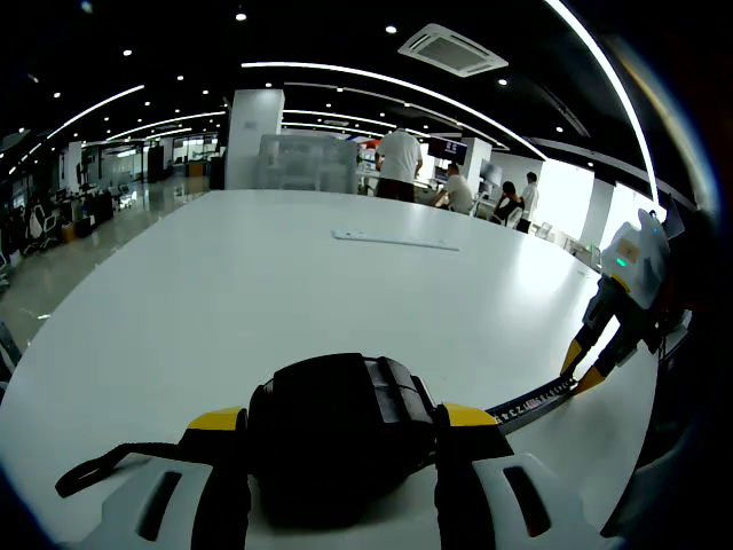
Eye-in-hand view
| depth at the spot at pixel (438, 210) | 103.8 cm. |
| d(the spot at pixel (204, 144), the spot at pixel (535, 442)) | 664.1 cm. |
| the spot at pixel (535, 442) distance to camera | 12.9 cm. |
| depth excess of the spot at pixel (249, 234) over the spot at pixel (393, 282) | 8.7 cm. |
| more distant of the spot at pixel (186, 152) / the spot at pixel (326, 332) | The spot at pixel (186, 152). |
